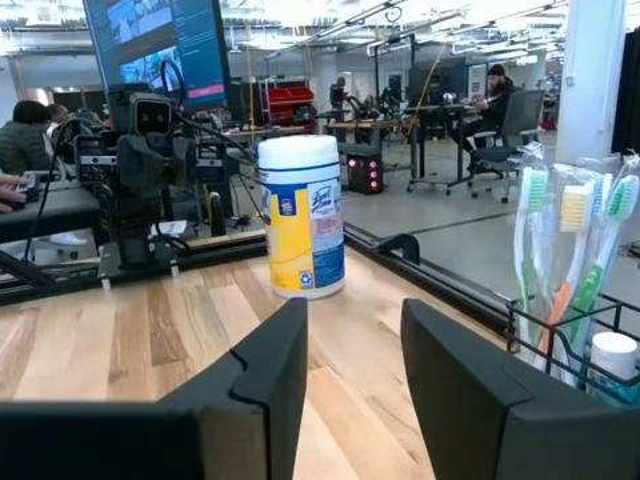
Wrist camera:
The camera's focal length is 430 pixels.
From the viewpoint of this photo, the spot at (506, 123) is 429.3 cm away.
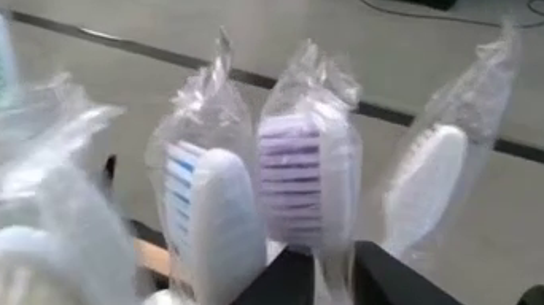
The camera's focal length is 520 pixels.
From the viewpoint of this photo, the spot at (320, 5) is 250.7 cm away.
